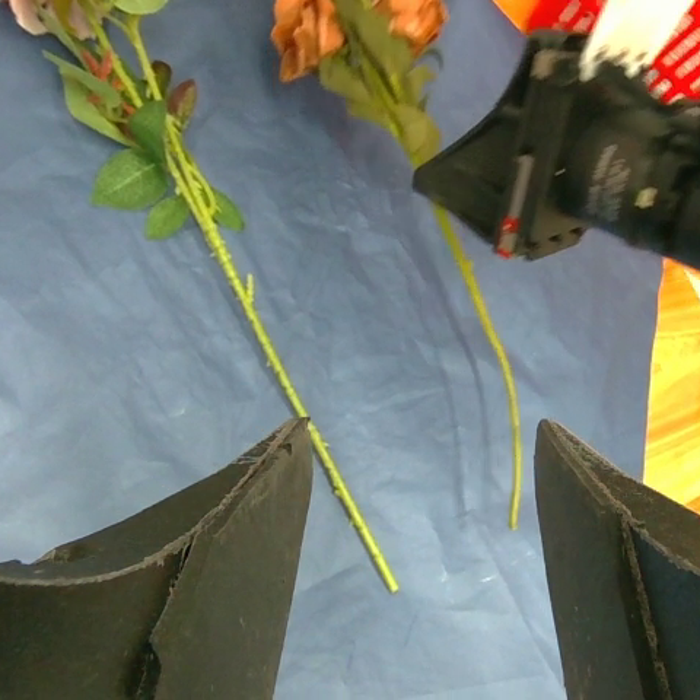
hmm, the flower located at <305, 35>... left of my hand or right?

left

Depth estimate for the flower located at <305, 35>, please.

around 0.330 m

